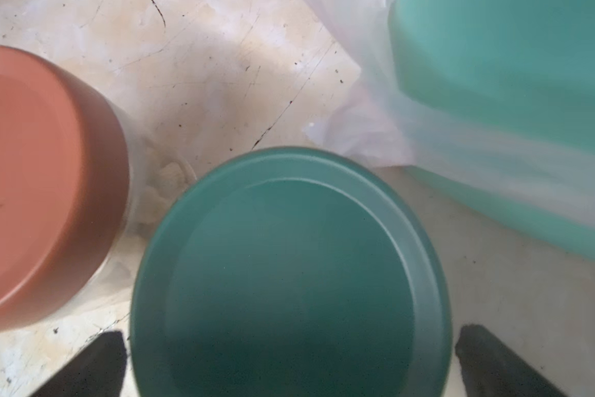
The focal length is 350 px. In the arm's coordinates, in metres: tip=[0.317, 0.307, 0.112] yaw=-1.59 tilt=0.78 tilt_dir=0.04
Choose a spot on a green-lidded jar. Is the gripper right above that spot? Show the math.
Green-lidded jar: pixel (289, 303)
Going straight down, the gripper lands at: (290, 359)
Gap right in the picture ≈ 0.000 m
Gap up in the picture ≈ 0.014 m
Picture right, in the arm's axes = (cos(yaw), sin(yaw)) = (cos(-1.59), sin(-1.59)) = (-0.019, -1.000)
Picture up, in the arm's axes = (-sin(yaw), cos(yaw)) = (1.000, -0.019)
Move = gap right · picture right + gap up · picture up = 0.000 · (-0.019, -1.000) + 0.014 · (1.000, -0.019) = (0.014, 0.000) m
Target = tip + move = (0.317, 0.307) + (0.014, 0.000) = (0.331, 0.307) m
Length of the move = √(0.014² + 0.000²) = 0.014 m
Lined up (within 0.02 m)? 0.014 < 0.02, so yes
